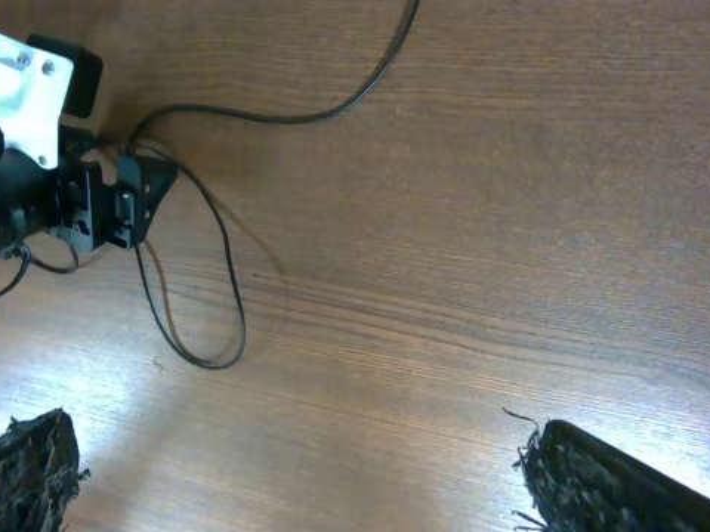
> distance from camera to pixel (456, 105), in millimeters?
347 mm, roughly.
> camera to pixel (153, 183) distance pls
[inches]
13.6 in from the camera.
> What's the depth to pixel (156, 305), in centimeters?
41.9 cm, roughly.
